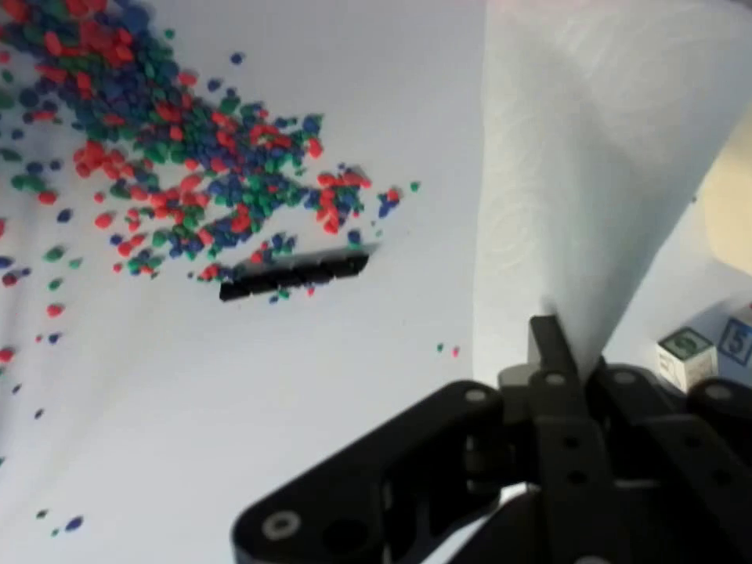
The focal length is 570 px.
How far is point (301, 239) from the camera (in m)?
0.305
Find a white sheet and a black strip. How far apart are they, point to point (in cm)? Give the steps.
White sheet: at (565, 156), depth ≈ 15.3 cm
Black strip: at (294, 275), depth ≈ 30.7 cm
Offset across the image ≈ 12.0 cm
Depth offset = 30.7 - 15.3 = 15.4 cm
Straight-line distance = √(offset across the image² + depth offset²) = √(12.0² + 15.4²) = 19.5 cm
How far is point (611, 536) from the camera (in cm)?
7.4
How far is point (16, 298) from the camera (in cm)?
26.6
